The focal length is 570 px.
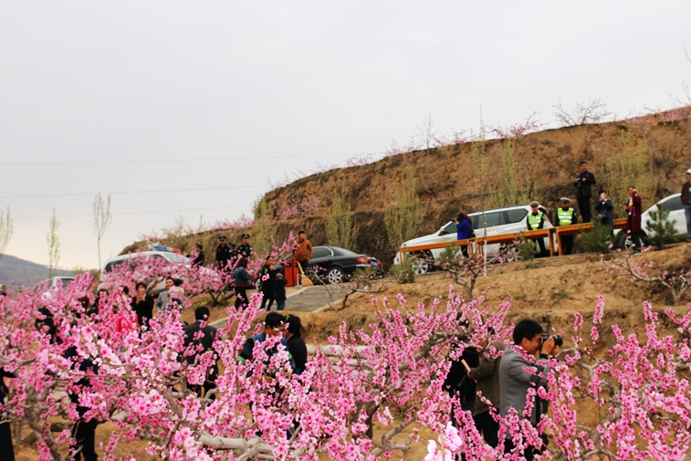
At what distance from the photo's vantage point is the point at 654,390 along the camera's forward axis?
4.13 metres

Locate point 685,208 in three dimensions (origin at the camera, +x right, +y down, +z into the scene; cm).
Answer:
(714, -46, 1185)

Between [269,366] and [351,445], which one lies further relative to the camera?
[269,366]

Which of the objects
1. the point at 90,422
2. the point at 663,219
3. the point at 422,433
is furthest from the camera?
the point at 663,219

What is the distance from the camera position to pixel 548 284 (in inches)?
427

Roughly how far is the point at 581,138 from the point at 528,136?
7.02 ft

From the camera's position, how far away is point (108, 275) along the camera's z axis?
16685mm

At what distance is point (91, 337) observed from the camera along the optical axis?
3591 mm

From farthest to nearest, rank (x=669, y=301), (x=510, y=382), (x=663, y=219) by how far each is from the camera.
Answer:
1. (x=663, y=219)
2. (x=669, y=301)
3. (x=510, y=382)

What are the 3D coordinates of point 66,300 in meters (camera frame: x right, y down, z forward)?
(-5.31, 1.34, 10.86)

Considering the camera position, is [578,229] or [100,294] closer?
[100,294]

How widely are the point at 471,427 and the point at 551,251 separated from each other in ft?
33.4

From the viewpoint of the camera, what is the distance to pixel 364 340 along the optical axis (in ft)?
23.2

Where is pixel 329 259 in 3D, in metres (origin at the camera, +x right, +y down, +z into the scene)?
(-0.48, 0.87, 16.81)

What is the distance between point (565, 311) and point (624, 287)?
1.91m

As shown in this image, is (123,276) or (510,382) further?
(123,276)

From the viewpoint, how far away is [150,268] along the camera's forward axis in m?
17.7

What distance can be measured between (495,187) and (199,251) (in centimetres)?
1179

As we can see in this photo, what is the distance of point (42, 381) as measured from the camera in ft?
18.9

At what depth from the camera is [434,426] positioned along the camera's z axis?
176 inches

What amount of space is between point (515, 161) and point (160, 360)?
21.5m

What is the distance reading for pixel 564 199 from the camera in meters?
14.1

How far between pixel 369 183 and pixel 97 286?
13.5 meters
